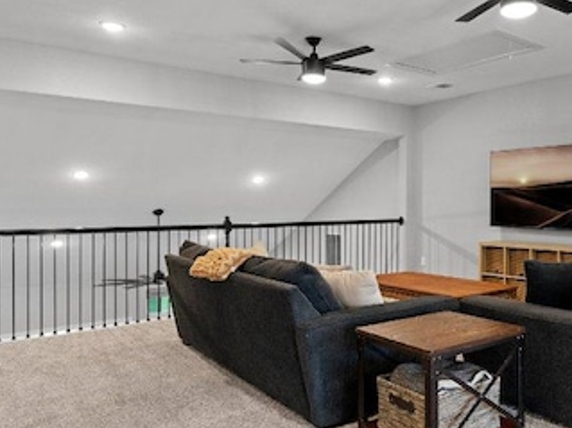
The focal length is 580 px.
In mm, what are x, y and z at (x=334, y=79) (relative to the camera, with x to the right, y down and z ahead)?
(548, -1475, 6294)

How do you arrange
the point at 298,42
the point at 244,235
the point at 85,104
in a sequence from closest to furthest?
1. the point at 298,42
2. the point at 85,104
3. the point at 244,235

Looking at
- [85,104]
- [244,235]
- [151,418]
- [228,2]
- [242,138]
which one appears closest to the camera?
[151,418]

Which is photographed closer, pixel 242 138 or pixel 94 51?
pixel 94 51

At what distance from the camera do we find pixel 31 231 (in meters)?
5.47

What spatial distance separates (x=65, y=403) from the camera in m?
3.66

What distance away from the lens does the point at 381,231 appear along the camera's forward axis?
7980 mm

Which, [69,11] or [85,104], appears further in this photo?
[85,104]

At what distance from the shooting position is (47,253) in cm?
954

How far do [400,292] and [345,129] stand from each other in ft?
10.4

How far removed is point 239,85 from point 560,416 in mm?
4724

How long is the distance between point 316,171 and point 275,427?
20.4ft

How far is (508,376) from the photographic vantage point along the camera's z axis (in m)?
2.95

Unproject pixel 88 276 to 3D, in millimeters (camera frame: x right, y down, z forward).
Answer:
(-3149, 1022, 10420)

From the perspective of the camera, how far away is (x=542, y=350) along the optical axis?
8.93ft

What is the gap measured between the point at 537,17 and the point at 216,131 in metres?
4.18

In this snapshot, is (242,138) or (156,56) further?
(242,138)

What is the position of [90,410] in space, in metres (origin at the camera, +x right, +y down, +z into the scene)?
(-1.04, 1.09, 3.51)

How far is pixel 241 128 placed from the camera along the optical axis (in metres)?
7.14

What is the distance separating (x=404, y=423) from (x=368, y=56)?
3.68 metres

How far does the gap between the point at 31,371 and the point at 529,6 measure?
397 centimetres

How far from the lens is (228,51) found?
17.4 ft

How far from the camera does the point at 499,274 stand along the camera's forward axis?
6.29m
